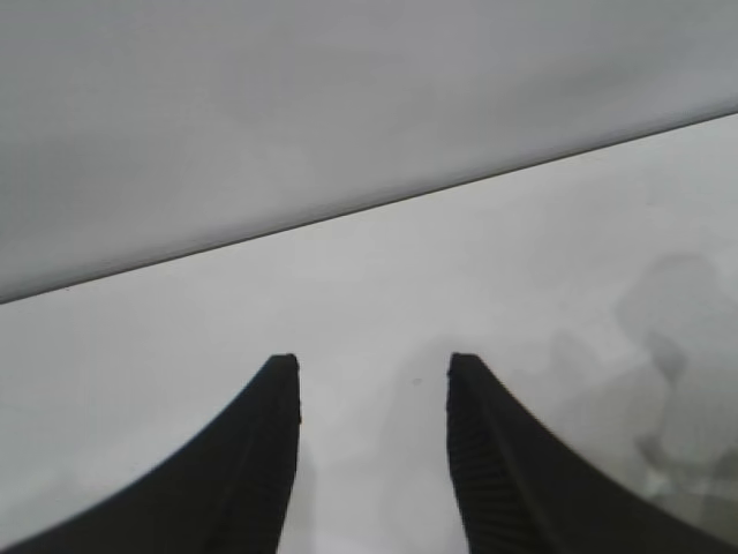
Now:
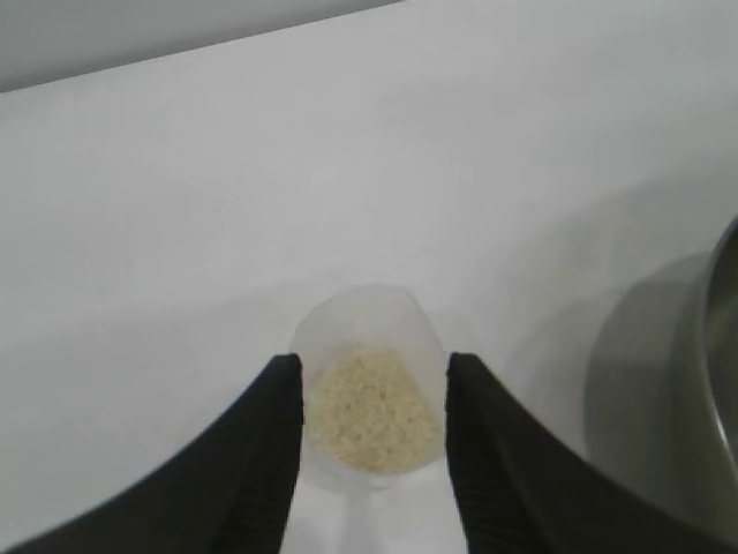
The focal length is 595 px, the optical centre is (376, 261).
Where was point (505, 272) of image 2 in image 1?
out of view
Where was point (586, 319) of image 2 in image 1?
out of view
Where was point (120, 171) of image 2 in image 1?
out of view
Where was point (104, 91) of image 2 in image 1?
out of view
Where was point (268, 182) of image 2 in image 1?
hidden
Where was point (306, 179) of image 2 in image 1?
hidden
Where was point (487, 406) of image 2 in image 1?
on the gripper
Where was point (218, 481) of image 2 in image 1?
on the gripper
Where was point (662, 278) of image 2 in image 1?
out of view
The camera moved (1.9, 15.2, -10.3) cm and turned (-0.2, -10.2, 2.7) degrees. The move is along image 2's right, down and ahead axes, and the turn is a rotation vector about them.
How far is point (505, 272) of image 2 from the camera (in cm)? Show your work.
Same point in image 1: out of view, so can't triangulate
Depth ≈ 33.2 cm
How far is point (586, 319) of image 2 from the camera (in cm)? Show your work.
Same point in image 1: out of view, so can't triangulate
Depth ≈ 31.9 cm
